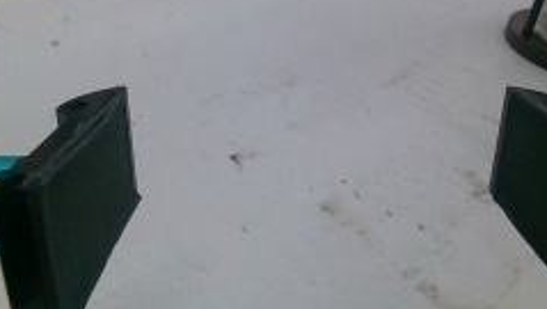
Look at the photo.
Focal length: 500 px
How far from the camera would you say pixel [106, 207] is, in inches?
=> 3.5 in
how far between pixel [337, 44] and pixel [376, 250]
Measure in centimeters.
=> 17.8 cm
